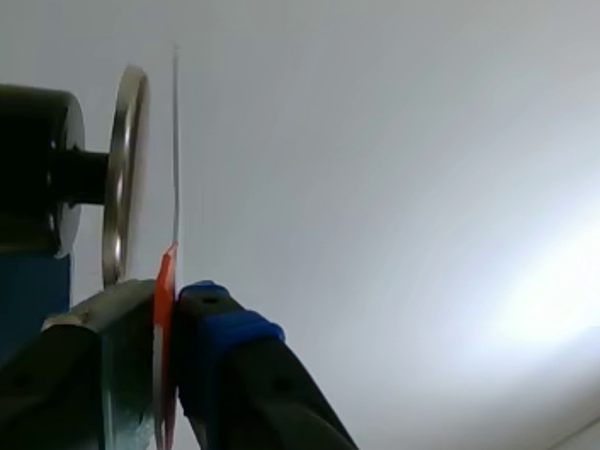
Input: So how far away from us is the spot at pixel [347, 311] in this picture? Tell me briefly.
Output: I'd estimate 185 cm.
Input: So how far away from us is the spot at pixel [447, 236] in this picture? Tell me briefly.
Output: I'd estimate 161 cm.
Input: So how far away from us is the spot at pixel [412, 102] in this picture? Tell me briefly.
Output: I'd estimate 129 cm.
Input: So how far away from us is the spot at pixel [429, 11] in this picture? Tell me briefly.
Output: I'd estimate 114 cm.
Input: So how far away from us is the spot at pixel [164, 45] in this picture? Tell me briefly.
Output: I'd estimate 114 cm.
